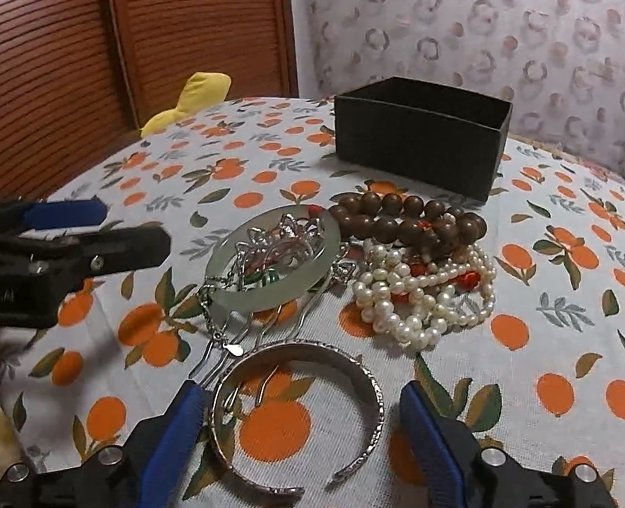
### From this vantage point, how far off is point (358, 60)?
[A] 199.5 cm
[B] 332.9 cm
A

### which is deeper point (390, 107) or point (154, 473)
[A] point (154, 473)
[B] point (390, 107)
B

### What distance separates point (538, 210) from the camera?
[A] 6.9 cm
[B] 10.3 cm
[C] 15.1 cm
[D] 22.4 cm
D

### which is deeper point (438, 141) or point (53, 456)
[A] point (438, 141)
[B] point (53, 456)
A

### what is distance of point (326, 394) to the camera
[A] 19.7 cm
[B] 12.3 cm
B

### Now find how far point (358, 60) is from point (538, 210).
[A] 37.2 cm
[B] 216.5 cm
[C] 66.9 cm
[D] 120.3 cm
B

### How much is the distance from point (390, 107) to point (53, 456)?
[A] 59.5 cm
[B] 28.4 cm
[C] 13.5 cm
B

